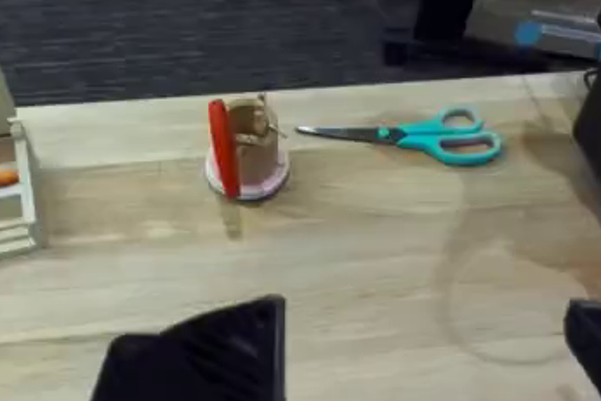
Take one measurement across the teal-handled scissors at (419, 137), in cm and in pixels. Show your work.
Physical size ≈ 17.4 cm
Opposite edges: (330, 137), (501, 137)
Apparent size = 501 - 330 = 171 px
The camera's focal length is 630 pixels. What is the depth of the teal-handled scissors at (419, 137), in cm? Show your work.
Depth = focal length · physical size / apparent size = 630 · 17.4 / 171 = 64.1 cm
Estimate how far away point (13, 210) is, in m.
0.564
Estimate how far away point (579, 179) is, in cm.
63.5
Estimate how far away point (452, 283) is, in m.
0.565
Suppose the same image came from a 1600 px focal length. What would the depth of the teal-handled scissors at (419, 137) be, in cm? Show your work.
Depth = focal length · physical size / apparent size = 1600 · 17.4 / 171 = 162.8 cm
